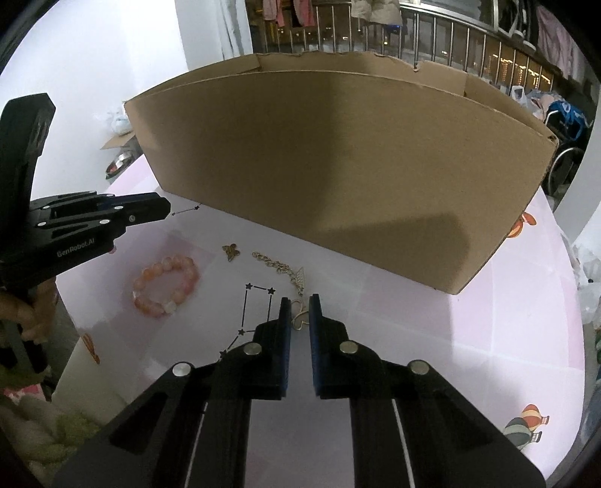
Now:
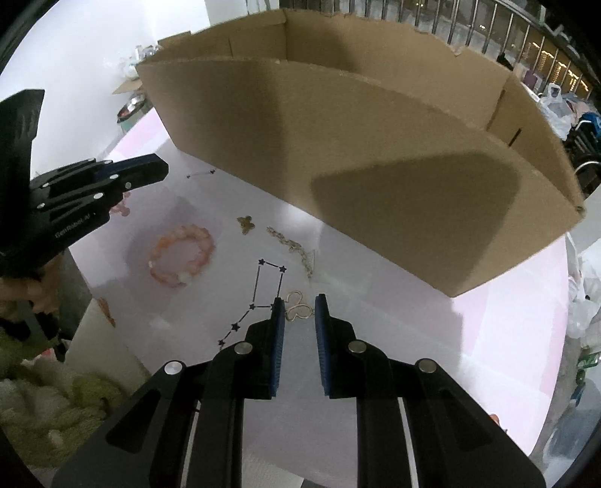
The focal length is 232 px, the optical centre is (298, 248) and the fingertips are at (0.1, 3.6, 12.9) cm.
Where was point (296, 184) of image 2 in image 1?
[280, 206]
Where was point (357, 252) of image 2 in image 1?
[347, 265]
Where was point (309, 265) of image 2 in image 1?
[299, 283]
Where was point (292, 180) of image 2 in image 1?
[276, 203]
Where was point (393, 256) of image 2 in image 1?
[383, 263]
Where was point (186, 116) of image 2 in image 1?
[172, 151]
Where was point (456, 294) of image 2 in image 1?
[455, 291]
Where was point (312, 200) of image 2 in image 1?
[296, 220]
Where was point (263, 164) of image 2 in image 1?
[246, 191]
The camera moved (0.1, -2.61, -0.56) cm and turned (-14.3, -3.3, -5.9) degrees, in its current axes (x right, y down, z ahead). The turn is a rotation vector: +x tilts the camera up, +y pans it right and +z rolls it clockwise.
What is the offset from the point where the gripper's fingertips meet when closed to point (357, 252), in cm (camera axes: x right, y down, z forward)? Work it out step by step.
In image 1: (347, 265)
Lens distortion: small
Without the rotation = (347, 265) rotated by (14.3, 3.3, 5.9) degrees = (363, 212)
Parallax in y = 212 - 252 = -40 px
Pixels from centre = 212 - 248 = -36 px
Depth = (focal length · move down - pixels from centre · move ahead) / parallax = (232 · (-2.61) - (-36) · (-0.56)) / (-40) = (-605.52 - 20.16) / (-40) = -625.68 / (-40) = 15.6 cm
Right of the camera = (x - centre x) · depth / focal length = (357 - 298) · 15.6 / 232 = 4.0 cm
Down from the camera = (y - centre y) · depth / focal length = (252 - 248) · 15.6 / 232 = 0.3 cm
From the fingertips = (right, down, depth) - fingertips = (4.0, 0.3, 15.6) - (0.1, 3.6, 12.9) = (3.9, -3.3, 2.7) cm
Between the fingers? no
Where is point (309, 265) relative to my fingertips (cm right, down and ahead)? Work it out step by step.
In image 1: (299, 283)
Lens distortion: small
Without the rotation = (299, 283) rotated by (14.3, 3.3, 5.9) degrees = (312, 225)
Parallax in y = 225 - 265 = -40 px
Pixels from centre = 225 - 248 = -23 px
Depth = (focal length · move down - pixels from centre · move ahead) / parallax = (232 · (-2.61) - (-23) · (-0.56)) / (-40) = (-605.52 - 12.88) / (-40) = -618.4 / (-40) = 15.5 cm
Right of the camera = (x - centre x) · depth / focal length = (309 - 298) · 15.5 / 232 = 0.7 cm
Down from the camera = (y - centre y) · depth / focal length = (265 - 248) · 15.5 / 232 = 1.1 cm
From the fingertips = (right, down, depth) - fingertips = (0.7, 1.1, 15.5) - (0.1, 3.6, 12.9) = (0.6, -2.5, 2.6) cm
Between the fingers? no
